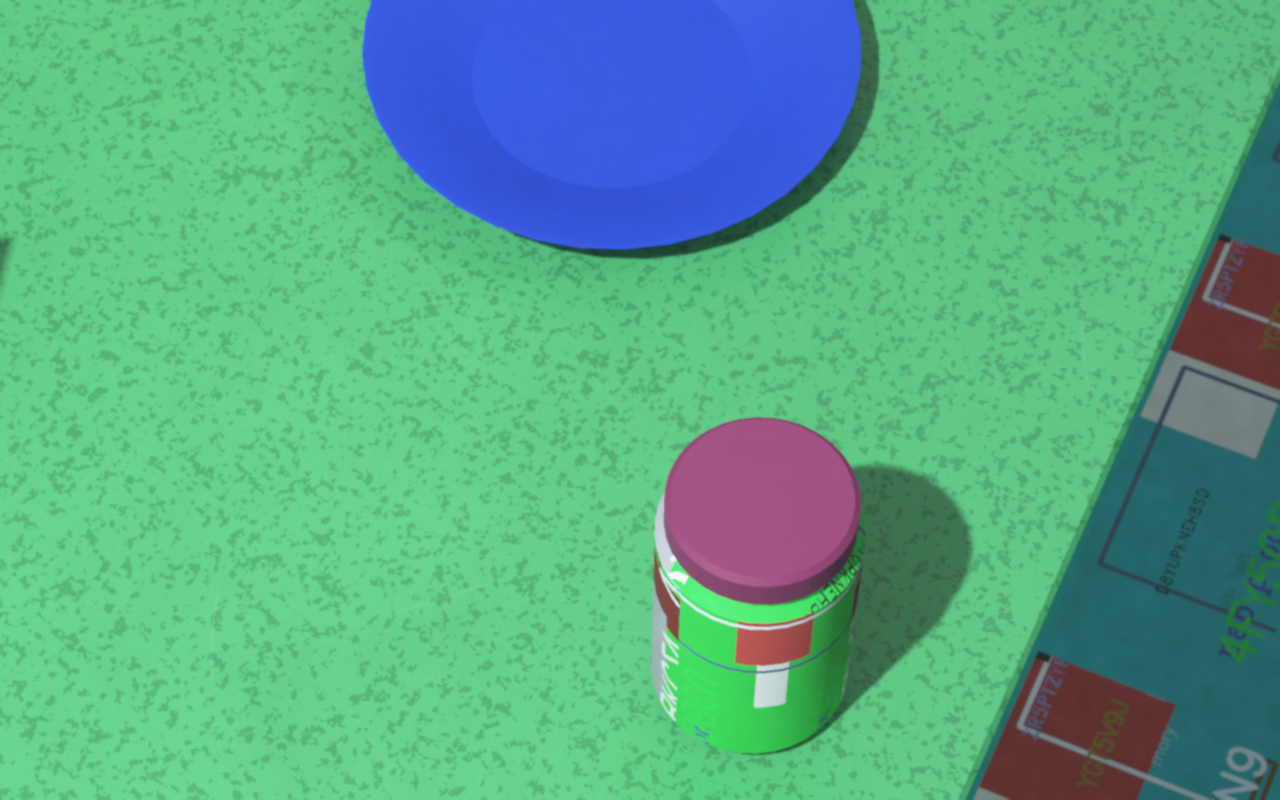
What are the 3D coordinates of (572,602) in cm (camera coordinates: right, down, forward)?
(-2.3, 6.8, 112.4)

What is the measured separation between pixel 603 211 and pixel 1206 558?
93.6 cm

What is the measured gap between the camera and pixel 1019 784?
196.3 cm

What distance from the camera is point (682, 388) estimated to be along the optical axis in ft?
3.838

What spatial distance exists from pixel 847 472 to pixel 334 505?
0.683 feet

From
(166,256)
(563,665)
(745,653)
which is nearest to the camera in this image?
(745,653)

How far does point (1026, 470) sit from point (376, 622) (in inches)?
9.00

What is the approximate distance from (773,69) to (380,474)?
0.219 meters

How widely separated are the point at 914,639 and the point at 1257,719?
0.919m

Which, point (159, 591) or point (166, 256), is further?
point (166, 256)

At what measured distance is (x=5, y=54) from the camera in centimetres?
124.6

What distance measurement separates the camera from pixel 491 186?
119.9cm

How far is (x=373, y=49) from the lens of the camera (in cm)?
122.1

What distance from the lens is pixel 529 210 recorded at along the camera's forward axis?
1191mm

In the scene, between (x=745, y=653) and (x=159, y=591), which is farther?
(x=159, y=591)

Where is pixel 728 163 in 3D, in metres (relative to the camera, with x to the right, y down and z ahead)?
(0.032, -0.085, 1.212)

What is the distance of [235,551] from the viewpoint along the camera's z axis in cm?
113.3

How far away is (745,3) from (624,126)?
7.1 centimetres

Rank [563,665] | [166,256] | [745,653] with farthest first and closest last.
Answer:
[166,256] → [563,665] → [745,653]

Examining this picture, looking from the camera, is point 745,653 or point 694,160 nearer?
point 745,653

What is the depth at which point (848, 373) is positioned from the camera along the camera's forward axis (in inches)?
46.21

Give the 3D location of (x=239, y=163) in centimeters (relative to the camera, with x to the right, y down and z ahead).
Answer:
(-14.5, -8.6, 122.0)

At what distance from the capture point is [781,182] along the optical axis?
1.192 metres
